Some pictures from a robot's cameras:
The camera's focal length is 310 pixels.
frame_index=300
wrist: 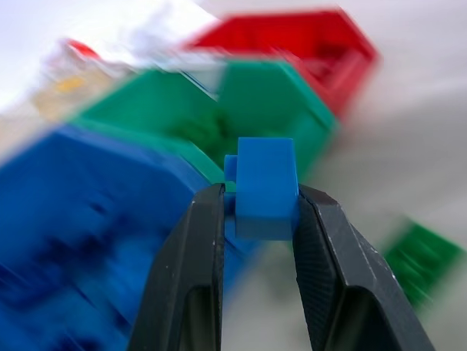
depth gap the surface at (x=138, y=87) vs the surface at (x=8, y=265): 8 cm
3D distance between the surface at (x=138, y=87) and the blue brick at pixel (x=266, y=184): 24 cm
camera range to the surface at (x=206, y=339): 6 cm
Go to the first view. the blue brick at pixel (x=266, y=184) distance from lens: 9 cm
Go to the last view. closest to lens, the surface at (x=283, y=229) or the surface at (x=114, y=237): The surface at (x=283, y=229)
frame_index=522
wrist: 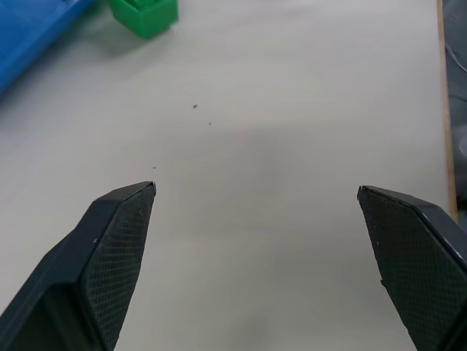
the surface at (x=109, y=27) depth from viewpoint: 20 cm
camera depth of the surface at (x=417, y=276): 7 cm
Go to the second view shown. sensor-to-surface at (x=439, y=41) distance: 21 cm
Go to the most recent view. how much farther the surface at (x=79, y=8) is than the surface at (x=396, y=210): 11 cm
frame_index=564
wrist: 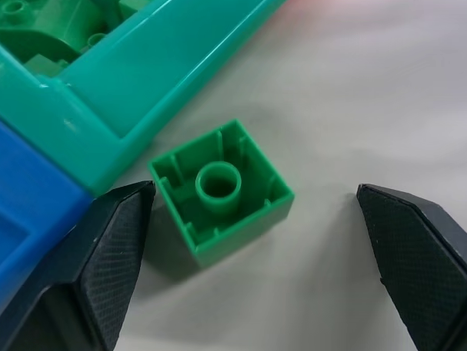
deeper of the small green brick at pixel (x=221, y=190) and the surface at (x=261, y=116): The surface at (x=261, y=116)
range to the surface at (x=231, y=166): 9 cm
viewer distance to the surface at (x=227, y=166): 9 cm
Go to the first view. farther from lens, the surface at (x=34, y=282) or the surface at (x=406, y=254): The surface at (x=34, y=282)
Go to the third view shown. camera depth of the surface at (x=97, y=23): 11 cm
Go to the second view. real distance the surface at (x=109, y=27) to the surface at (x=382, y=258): 21 cm
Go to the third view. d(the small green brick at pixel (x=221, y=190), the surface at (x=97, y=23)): 8 cm
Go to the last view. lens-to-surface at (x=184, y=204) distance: 10 cm
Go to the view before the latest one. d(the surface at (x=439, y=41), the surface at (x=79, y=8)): 25 cm
